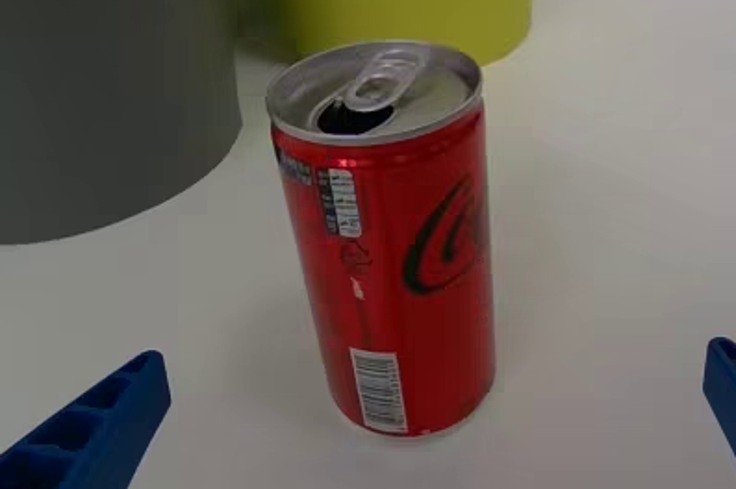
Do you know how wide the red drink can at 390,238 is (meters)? roughly 0.049 meters
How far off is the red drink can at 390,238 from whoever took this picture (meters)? Depth: 0.169 meters.
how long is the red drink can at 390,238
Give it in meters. around 0.110 meters
